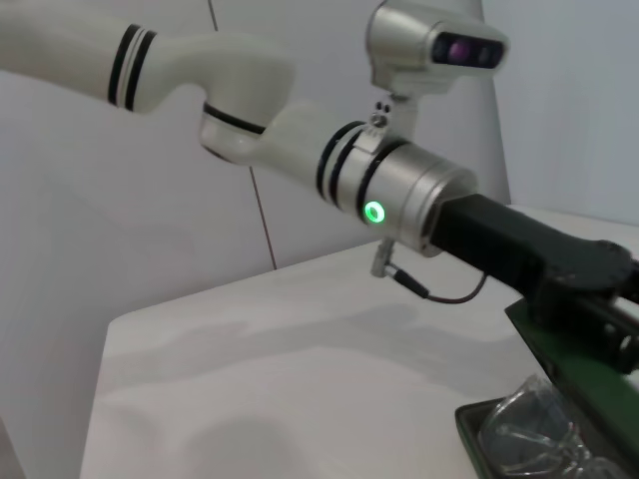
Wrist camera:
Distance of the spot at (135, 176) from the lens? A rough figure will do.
I'd say 74 centimetres.
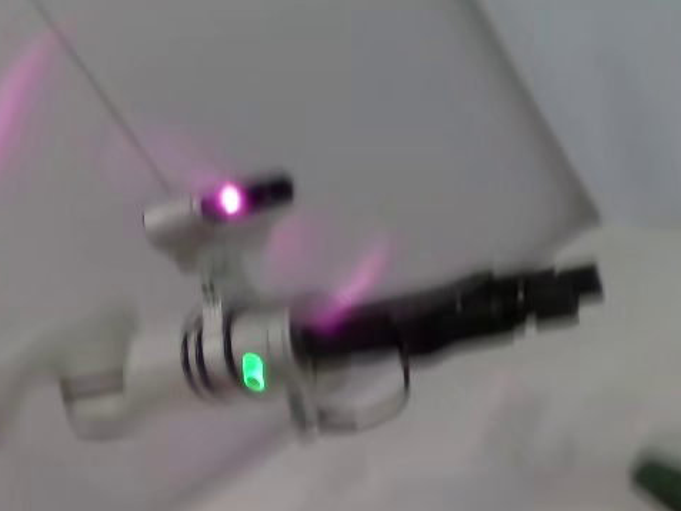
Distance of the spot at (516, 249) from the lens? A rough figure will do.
I'd say 83 centimetres.
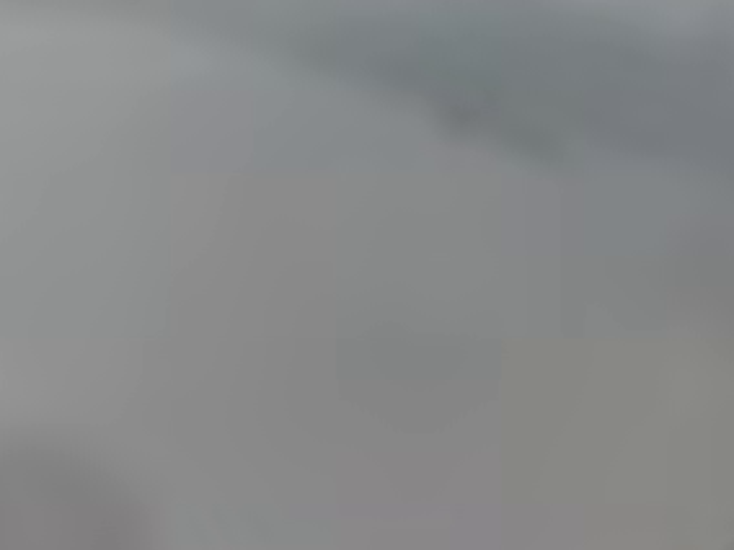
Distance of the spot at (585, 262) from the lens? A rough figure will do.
I'd say 45 centimetres.
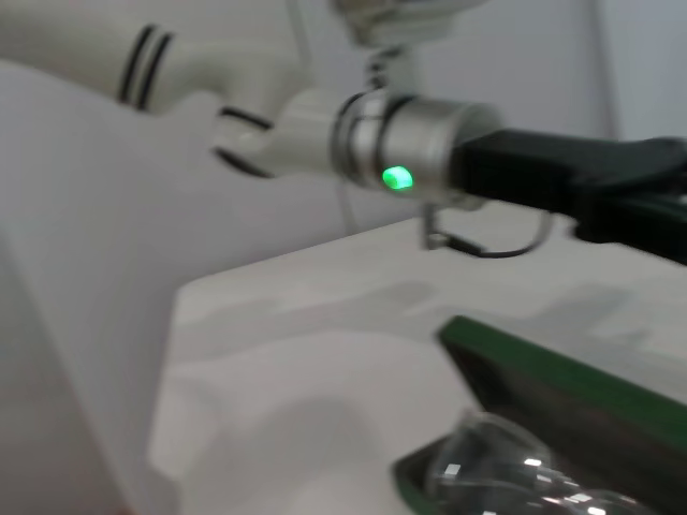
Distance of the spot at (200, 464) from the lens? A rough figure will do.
I'd say 40 centimetres.
